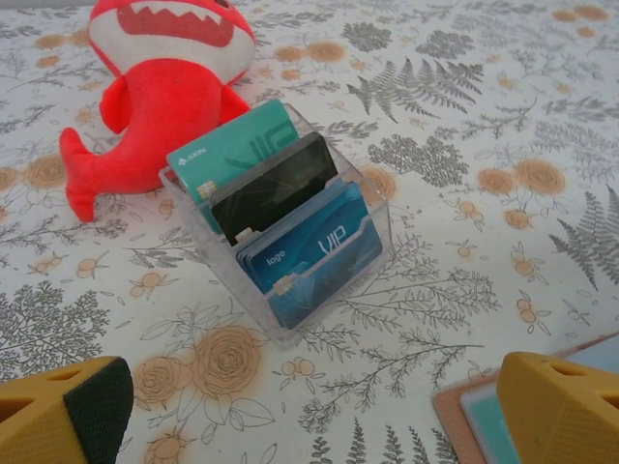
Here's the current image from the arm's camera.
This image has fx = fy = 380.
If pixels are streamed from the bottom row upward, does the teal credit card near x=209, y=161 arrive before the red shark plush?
Yes
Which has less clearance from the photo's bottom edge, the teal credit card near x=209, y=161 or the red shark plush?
The teal credit card
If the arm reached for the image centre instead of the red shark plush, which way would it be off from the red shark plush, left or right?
Right
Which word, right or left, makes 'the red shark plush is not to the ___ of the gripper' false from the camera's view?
Left
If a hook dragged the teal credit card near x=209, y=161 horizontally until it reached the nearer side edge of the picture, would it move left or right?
Left
